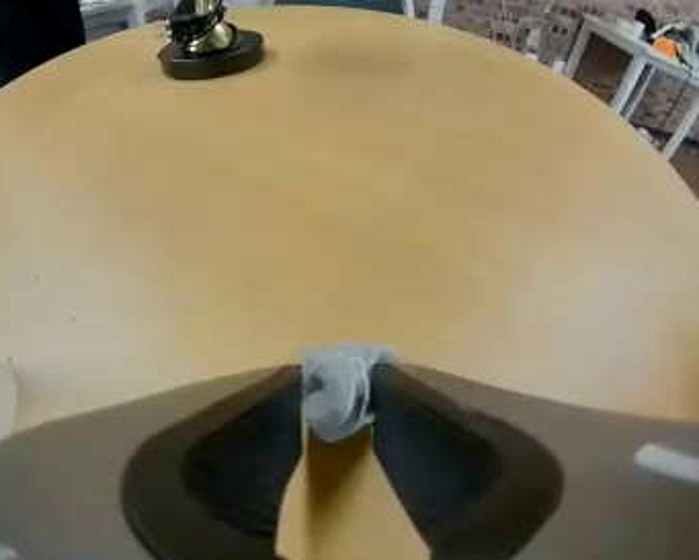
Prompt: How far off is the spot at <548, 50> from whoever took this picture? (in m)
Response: 1.512

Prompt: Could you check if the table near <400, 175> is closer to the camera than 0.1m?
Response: no

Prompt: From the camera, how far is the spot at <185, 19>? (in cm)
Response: 23.6

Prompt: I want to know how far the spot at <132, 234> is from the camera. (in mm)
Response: 161

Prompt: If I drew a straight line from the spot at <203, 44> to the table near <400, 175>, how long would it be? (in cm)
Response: 27.6

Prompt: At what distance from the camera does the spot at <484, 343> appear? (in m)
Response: 0.142

